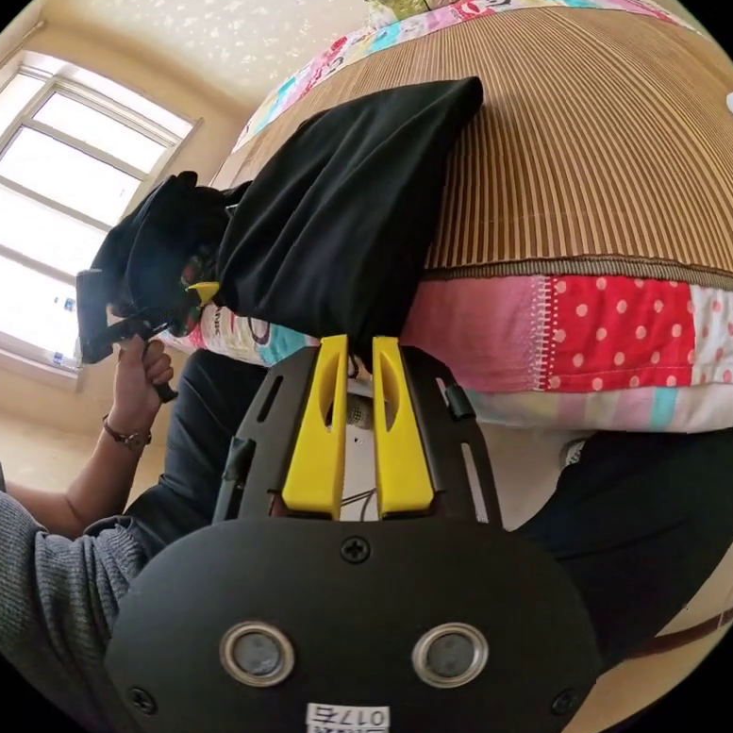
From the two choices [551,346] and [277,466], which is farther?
[551,346]

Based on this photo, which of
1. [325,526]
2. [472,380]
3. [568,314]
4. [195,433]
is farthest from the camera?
[195,433]

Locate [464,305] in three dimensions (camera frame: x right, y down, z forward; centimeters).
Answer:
(8.4, -5.1, 21.5)

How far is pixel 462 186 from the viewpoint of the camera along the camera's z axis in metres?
0.225

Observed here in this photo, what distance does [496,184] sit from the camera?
0.668 feet

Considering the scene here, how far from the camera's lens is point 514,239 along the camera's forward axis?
0.619ft

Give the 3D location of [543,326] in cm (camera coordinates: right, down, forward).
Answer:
(13.4, -2.8, 17.4)

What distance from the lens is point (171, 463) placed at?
38.9cm

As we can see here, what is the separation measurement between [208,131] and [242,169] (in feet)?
4.102

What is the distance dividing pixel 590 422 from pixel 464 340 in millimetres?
129

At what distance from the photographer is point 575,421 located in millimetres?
178

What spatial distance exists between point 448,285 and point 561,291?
9.7cm

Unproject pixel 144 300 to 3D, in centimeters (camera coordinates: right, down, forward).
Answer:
(-46.9, -13.2, 43.4)

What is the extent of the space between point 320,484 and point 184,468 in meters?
0.462

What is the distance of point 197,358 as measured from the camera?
556mm

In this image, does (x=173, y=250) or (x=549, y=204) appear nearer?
(x=549, y=204)

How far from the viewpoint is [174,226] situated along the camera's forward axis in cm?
44.1

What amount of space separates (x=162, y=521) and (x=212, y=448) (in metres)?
0.157

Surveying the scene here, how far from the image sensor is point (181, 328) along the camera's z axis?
0.516m

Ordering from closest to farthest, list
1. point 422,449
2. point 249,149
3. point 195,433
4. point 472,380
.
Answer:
point 422,449 < point 472,380 < point 195,433 < point 249,149

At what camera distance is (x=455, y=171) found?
0.764ft

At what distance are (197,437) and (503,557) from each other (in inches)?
20.30

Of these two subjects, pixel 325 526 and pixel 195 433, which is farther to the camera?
pixel 195 433
